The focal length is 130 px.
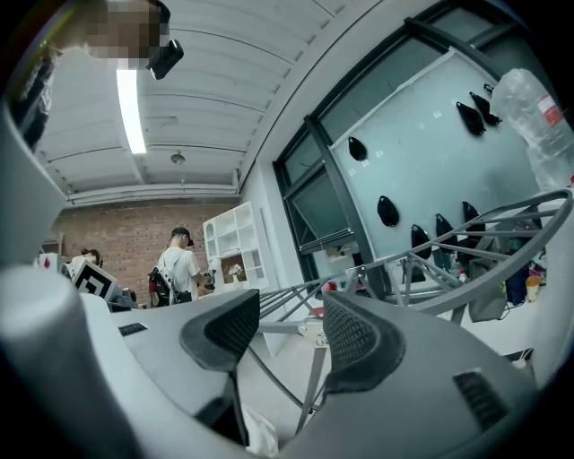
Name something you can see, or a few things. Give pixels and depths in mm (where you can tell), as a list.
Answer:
- drying rack (315, 372)
- person (178, 268): 1087 mm

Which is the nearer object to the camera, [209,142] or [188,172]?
[209,142]

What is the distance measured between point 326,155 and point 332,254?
1.15 m

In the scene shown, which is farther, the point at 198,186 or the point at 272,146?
the point at 198,186

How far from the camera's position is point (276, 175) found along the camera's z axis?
6.961ft

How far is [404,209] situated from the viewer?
84.9cm

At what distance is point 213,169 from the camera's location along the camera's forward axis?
2.36 metres

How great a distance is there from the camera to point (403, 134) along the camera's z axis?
0.75m

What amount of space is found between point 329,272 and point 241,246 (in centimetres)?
122.7

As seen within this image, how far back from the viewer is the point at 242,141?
1.94m

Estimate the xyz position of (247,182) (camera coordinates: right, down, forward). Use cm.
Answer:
(-75.7, -78.2, 250.4)

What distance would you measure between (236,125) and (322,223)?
1834 mm

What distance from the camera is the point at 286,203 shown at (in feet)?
6.46

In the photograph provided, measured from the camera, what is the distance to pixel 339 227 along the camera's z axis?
1.55 meters

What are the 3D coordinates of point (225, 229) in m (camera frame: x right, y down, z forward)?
(-1.002, 0.096, 2.095)

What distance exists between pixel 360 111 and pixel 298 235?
5.355 ft

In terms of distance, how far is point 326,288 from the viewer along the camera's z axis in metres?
1.38

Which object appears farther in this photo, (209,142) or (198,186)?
(198,186)
